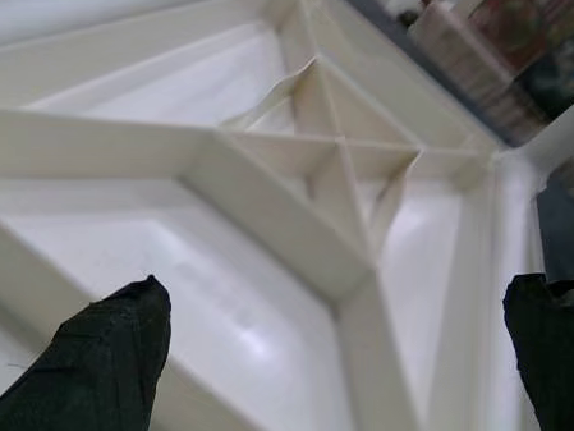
> hey which is further back, the spot at column 513, row 58 or the spot at column 111, row 356
The spot at column 513, row 58
> how far past the spot at column 546, row 320 is the spot at column 160, row 183, depth-wise
Spell it out.
Ten centimetres
> Length of the straight line joining the spot at column 161, row 216 and the spot at column 111, row 356? Spell it out.
Eleven centimetres
> Depth difference? the spot at column 141, row 345 vs. the spot at column 30, row 400. Spell it out.
Two centimetres
> What's the distance from my viewpoint to the spot at column 161, row 216? Spell it out.
Eighteen centimetres
